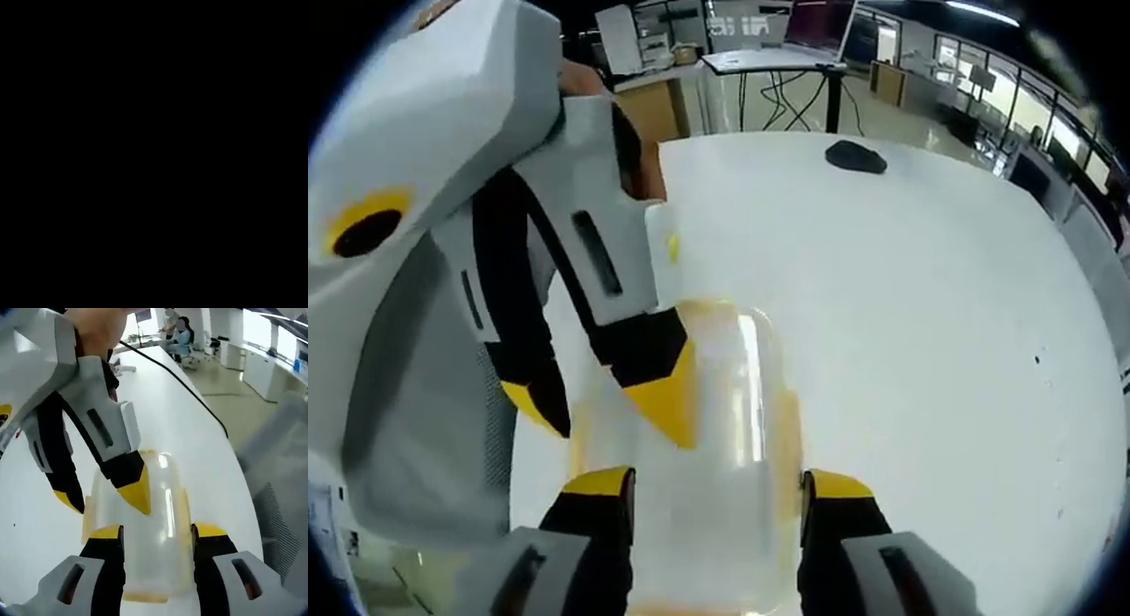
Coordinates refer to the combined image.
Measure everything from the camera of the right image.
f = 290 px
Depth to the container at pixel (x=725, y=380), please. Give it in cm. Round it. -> 22
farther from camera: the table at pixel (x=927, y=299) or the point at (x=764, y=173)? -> point at (x=764, y=173)
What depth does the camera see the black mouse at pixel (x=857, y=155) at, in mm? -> 365
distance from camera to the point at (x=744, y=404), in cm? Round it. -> 21
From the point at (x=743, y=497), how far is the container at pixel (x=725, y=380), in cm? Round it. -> 9
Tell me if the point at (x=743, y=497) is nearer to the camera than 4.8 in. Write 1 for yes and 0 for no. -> 0
